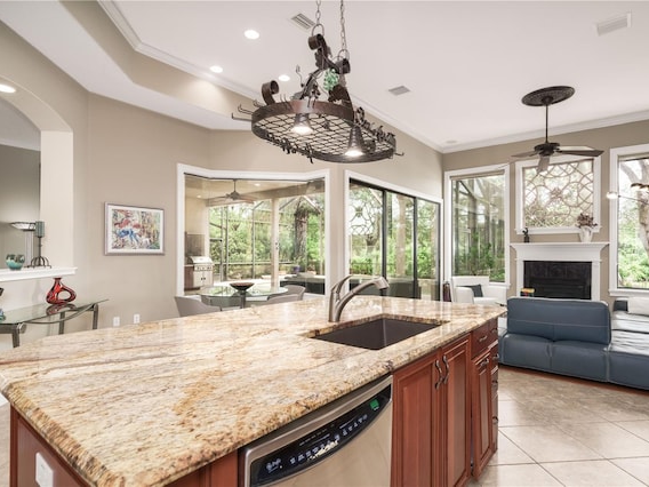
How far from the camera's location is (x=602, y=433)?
2.63 metres

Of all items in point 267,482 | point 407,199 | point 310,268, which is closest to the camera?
point 267,482

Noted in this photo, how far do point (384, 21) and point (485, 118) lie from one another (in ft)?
10.2

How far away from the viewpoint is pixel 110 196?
4.00m

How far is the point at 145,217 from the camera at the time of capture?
4.25 metres

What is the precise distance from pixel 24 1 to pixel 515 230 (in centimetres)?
687

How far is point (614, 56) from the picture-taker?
3.84 meters

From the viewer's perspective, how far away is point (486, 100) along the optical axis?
4984 millimetres

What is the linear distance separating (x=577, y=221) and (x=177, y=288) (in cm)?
603

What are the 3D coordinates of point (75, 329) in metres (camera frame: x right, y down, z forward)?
(-2.51, 0.87, 3.83)

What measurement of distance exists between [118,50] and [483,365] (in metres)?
3.78

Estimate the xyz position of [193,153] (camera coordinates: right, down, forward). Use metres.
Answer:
(-1.64, -1.13, 4.77)

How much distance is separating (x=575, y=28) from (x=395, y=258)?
3.65 m

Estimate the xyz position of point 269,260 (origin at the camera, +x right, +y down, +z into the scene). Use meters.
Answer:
(-0.76, 0.23, 5.20)

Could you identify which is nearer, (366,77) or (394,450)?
(394,450)

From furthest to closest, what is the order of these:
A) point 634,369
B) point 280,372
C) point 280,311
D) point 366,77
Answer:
point 366,77, point 634,369, point 280,311, point 280,372

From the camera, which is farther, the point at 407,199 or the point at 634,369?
the point at 407,199

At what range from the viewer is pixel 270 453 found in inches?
33.6

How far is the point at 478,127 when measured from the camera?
6.11 meters

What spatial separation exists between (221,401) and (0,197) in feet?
23.1

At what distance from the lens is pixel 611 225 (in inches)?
226

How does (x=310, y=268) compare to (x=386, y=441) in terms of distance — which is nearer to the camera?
(x=386, y=441)

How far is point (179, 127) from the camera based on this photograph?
460 cm
